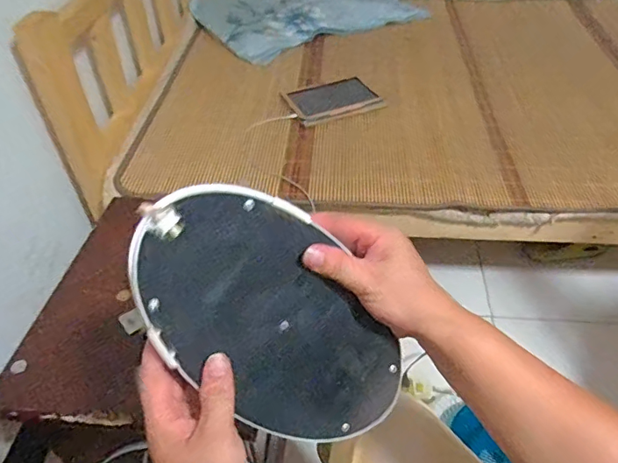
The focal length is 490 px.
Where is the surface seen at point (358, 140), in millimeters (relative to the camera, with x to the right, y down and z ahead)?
(120, -218, 1169)

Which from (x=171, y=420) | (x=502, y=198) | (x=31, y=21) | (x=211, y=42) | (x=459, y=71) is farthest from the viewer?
(x=211, y=42)

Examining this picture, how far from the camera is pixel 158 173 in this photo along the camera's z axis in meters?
1.09

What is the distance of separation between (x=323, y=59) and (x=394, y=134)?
418 mm

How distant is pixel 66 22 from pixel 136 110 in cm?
33.3

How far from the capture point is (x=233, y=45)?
146.6cm

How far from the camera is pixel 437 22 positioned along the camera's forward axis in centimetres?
156.8

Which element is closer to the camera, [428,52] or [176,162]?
[176,162]

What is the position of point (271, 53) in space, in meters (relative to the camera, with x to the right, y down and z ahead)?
(-0.111, -0.529, 1.469)

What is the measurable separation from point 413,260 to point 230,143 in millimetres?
899

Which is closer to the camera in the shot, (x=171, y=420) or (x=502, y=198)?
(x=171, y=420)

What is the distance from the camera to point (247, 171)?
1.10 meters

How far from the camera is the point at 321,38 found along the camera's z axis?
1.56m

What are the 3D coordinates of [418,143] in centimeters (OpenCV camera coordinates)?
(26.1, -21.1, 115.5)

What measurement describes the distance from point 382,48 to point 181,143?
2.358 feet

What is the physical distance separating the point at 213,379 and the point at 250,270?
0.254ft

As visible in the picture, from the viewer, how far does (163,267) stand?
33.3 cm

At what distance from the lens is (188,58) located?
1466 mm

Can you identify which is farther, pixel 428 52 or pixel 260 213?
pixel 428 52

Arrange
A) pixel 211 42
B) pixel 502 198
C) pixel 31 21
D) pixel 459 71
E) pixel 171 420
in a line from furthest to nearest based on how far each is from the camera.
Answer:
pixel 211 42 > pixel 459 71 > pixel 502 198 > pixel 31 21 > pixel 171 420

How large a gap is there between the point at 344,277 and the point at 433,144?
2.882 ft

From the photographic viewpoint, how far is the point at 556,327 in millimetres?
1175

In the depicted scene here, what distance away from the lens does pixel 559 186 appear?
3.344 feet
